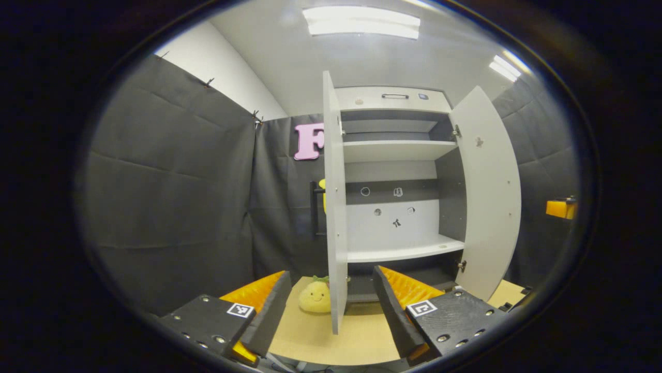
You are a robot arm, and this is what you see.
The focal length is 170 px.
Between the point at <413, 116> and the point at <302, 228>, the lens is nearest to the point at <413, 116>.
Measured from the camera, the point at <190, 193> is 74cm away.
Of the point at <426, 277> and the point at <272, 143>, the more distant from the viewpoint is the point at <272, 143>.
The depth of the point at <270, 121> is 129cm.
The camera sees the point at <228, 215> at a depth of 103cm.
